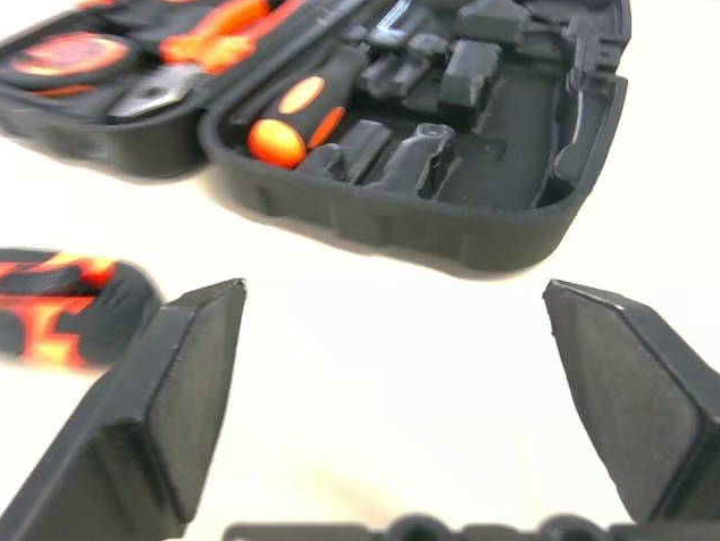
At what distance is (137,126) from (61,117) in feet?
0.141

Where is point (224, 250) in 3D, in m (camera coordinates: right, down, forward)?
(-0.054, -0.008, 0.176)

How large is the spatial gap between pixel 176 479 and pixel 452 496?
0.241 feet

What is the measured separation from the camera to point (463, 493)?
4.38 inches

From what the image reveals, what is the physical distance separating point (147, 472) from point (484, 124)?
0.200m

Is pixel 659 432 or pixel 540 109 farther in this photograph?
pixel 540 109

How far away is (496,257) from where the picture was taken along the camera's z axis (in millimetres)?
147

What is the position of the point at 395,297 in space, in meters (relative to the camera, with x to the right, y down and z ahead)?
(0.012, 0.009, 0.157)

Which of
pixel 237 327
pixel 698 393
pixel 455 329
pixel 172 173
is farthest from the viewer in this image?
pixel 172 173

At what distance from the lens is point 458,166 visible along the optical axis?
0.193 m

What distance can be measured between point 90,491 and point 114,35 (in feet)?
0.949

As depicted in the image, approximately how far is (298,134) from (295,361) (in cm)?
9.3

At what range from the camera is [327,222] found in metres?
0.165

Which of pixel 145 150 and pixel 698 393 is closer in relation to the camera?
pixel 698 393

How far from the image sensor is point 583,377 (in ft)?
0.282

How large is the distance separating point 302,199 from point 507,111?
0.401ft

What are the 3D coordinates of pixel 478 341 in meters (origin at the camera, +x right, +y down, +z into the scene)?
(0.038, 0.023, 0.143)

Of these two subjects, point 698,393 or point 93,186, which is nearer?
point 698,393

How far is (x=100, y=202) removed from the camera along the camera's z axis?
0.197 meters

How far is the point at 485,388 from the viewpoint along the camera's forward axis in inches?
5.15

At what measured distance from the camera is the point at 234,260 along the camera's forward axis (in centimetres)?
17.3

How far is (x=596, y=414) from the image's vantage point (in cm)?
8.1

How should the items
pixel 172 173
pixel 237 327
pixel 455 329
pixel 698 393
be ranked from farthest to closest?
pixel 172 173, pixel 455 329, pixel 237 327, pixel 698 393
